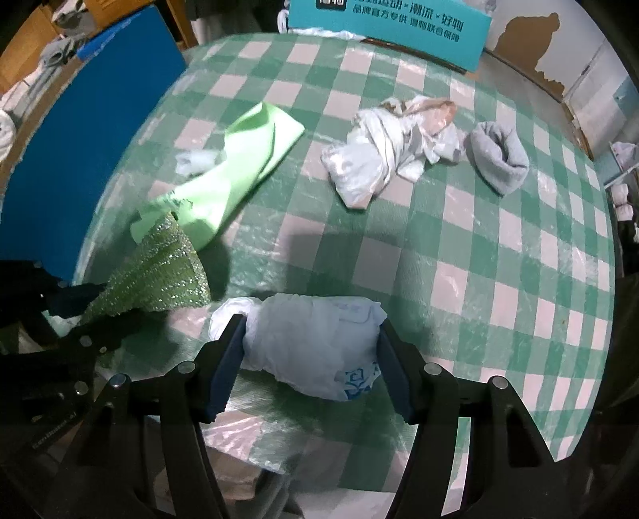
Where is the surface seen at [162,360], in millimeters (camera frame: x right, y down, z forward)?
(-104, 72, 141)

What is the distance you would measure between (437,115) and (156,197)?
0.791 ft

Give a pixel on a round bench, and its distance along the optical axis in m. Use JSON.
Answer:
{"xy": [459, 255], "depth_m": 0.166}

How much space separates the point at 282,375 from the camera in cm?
10.0

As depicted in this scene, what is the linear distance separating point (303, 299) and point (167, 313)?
111 millimetres

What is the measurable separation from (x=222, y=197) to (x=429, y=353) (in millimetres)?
180

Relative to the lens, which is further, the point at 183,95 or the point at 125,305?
the point at 183,95

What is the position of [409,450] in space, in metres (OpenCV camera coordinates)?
(0.066, 0.126, 0.115)

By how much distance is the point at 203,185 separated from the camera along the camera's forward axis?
0.159 m

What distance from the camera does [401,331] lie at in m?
0.153

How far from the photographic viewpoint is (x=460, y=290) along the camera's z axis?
160mm

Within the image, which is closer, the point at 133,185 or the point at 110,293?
the point at 110,293

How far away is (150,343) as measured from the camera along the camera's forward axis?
14.5 centimetres

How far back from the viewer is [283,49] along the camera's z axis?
0.205 m

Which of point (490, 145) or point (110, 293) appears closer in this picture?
point (110, 293)

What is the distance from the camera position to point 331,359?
0.319ft

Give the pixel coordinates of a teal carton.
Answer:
[391,28]

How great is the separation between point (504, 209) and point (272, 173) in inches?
8.28

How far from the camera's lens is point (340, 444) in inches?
4.68
